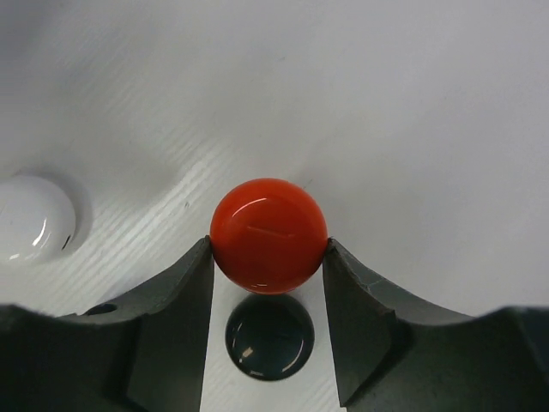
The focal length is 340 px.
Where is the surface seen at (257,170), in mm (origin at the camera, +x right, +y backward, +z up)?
(-10, -193, 21)

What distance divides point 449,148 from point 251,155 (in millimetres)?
115

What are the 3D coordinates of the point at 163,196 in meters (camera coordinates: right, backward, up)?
(-0.064, -0.192, 0.006)

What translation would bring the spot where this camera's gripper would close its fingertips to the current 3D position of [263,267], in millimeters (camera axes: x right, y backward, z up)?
(-2, 18, -7)

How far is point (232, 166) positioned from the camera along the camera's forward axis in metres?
0.19

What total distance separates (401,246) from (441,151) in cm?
6.1

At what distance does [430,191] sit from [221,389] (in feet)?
0.55

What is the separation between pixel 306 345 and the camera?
0.583ft

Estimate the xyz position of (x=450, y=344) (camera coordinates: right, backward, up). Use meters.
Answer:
(0.025, -0.047, -0.020)

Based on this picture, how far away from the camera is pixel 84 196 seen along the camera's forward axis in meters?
0.19

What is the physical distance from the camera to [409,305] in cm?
7.7

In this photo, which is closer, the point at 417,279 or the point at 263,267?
the point at 263,267

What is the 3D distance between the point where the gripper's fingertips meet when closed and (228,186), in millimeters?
57

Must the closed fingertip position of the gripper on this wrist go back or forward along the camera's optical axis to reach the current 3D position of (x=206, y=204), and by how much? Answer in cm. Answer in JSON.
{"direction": "forward", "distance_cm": 4.3}

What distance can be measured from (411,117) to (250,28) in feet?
0.35

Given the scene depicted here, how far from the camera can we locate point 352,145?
0.19m

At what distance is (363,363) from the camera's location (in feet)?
0.26

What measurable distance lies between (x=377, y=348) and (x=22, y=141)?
214mm

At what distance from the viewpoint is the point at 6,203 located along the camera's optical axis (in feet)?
0.56

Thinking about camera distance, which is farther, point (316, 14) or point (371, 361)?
point (316, 14)

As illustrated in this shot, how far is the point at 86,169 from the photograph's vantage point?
0.19 meters

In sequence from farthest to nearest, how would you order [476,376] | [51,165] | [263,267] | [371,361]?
[51,165] > [263,267] > [371,361] > [476,376]

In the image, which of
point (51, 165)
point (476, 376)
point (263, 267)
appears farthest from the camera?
point (51, 165)

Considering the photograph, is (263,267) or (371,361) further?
(263,267)

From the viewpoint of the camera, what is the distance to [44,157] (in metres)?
0.19

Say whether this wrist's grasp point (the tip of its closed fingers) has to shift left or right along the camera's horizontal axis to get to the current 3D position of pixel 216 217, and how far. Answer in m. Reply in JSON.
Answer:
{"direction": "left", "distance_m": 0.021}

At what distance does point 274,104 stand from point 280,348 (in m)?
0.14
